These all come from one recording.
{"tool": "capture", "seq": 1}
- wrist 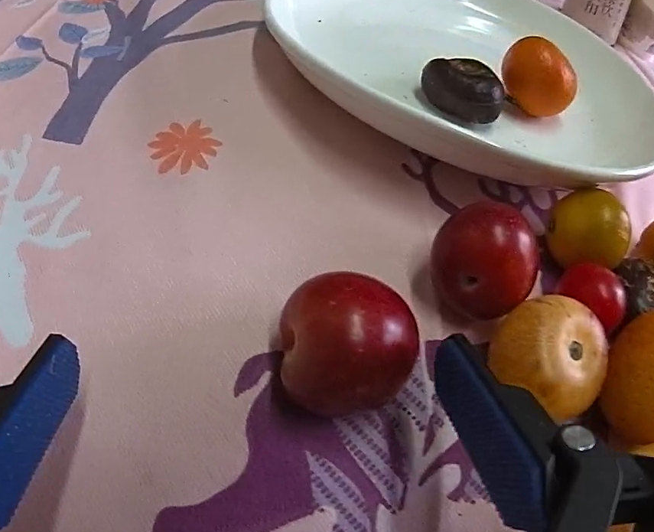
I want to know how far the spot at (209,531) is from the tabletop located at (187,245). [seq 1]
101 millimetres
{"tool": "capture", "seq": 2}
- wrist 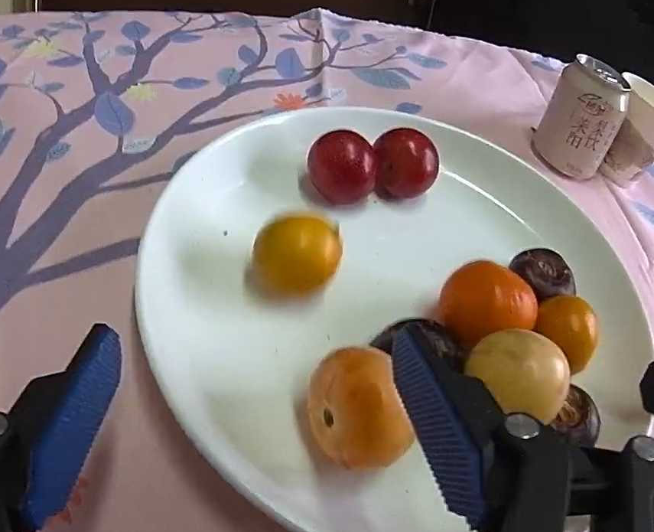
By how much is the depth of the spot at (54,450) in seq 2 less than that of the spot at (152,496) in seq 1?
46 millimetres
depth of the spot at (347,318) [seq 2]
216 millimetres
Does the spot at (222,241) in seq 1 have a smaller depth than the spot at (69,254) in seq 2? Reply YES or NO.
YES
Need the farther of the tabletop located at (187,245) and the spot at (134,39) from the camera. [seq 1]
the spot at (134,39)
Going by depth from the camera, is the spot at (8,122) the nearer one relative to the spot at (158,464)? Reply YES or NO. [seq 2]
NO
